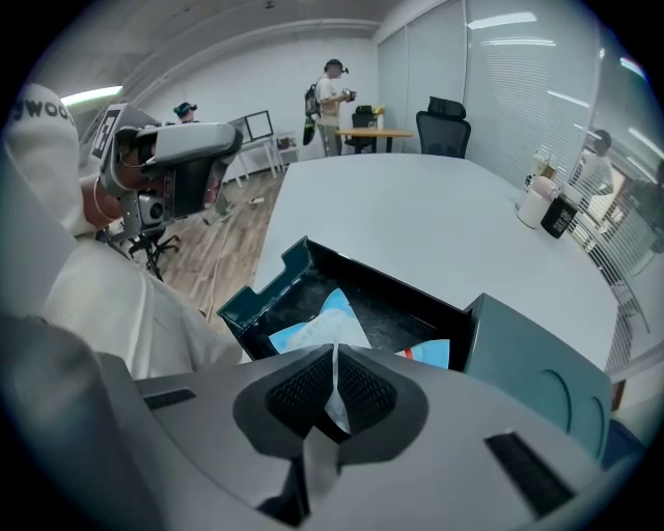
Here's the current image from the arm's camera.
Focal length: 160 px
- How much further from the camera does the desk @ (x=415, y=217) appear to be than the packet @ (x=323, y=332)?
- About 0.160 metres.
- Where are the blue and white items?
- They are inside the dark open box.
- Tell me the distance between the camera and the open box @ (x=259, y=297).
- About 0.161 metres.
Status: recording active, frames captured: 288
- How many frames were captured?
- 288 frames
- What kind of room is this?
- An office or lab-like room
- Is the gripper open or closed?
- The gripper is closed, or very nearly so.
